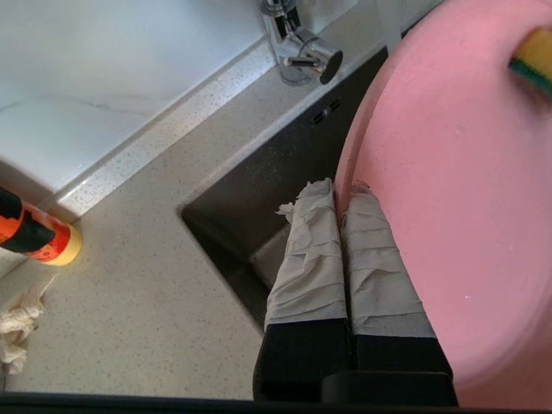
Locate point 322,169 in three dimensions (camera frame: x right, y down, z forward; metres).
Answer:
(0.082, -0.066, 0.656)

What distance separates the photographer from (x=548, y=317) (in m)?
0.20

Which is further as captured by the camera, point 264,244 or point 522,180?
point 264,244

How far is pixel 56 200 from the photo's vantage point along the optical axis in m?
0.52

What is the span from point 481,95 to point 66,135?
1.533ft

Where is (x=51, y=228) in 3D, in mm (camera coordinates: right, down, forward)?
(-278, 27, 480)

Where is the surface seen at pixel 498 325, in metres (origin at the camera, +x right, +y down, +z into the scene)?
(0.118, 0.063, 0.191)

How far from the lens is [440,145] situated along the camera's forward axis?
162 millimetres

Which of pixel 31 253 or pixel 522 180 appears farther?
pixel 31 253

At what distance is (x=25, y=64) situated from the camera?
1.317ft

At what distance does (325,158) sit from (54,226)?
40.9 centimetres

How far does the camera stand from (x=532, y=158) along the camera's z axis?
0.19 meters

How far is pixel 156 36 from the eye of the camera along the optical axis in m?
0.46

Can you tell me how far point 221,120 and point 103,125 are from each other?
6.34 inches

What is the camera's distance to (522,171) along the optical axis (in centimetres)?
18.8

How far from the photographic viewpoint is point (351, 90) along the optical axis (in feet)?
1.87

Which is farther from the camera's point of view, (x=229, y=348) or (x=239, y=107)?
(x=239, y=107)

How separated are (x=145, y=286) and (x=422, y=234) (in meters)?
0.40

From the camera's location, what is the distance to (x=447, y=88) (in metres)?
0.16

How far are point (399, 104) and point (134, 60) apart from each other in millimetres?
409

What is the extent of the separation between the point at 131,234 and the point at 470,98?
0.46m

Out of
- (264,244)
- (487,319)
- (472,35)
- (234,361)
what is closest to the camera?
(472,35)

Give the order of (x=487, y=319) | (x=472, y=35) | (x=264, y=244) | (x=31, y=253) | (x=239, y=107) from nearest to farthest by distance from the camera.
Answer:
(x=472, y=35) → (x=487, y=319) → (x=31, y=253) → (x=239, y=107) → (x=264, y=244)
